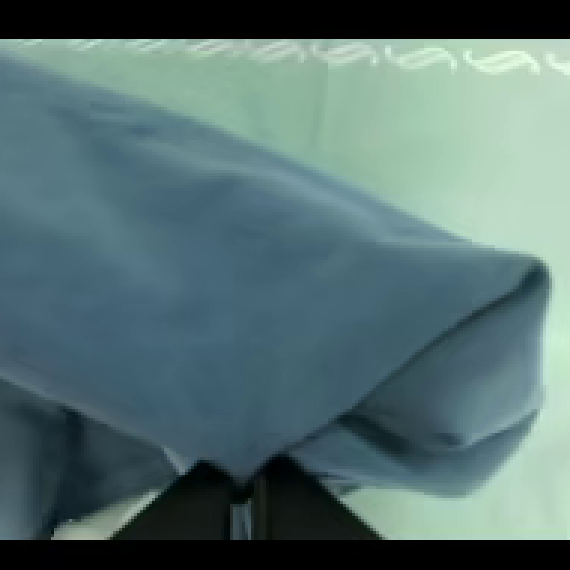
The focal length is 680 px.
Q1. Give me the depth of the spot at pixel x=538, y=508. [m] Just the number.
A1. 0.336

Q2. depth of the spot at pixel x=535, y=481
[m] Just the number.
A2. 0.334

Q3. What is the Euclidean distance between the spot at pixel x=538, y=508 and the spot at pixel x=344, y=177? [m] Just the number.
A3. 0.186

Q4. Distance from camera: which is greater, the spot at pixel x=192, y=490 or the spot at pixel x=473, y=96?
A4. spot at pixel x=473, y=96

Q5. How far does the camera sit from the spot at pixel x=290, y=76? [m] Just the number.
A5. 0.340

Q6. The spot at pixel x=344, y=177: more than 0.17 meters from the lens or not?
A6. yes

Q7. How far away from the viewer does the spot at pixel x=356, y=150 sit? [m] Just the number.
A7. 0.336

